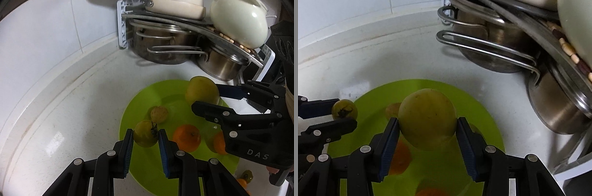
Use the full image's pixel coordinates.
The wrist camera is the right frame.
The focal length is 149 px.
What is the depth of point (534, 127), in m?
0.179
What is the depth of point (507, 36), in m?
0.192
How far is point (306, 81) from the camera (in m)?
0.255
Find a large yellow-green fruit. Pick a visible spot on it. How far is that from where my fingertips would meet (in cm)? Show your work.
Where the fingertips would meet: pixel (428, 121), depth ≈ 12.9 cm
Large yellow-green fruit: pixel (427, 119), depth ≈ 10.3 cm
Ahead = object depth - fingertip depth = 10.3 - 12.9 = -2.6 cm
Right of the fingertips ≈ -0.1 cm
Down from the fingertips ≈ -0.9 cm
Distance = √(ahead² + right² + down²) = √((-2.6)² + (-0.1)² + (-0.9)²) = 2.8 cm
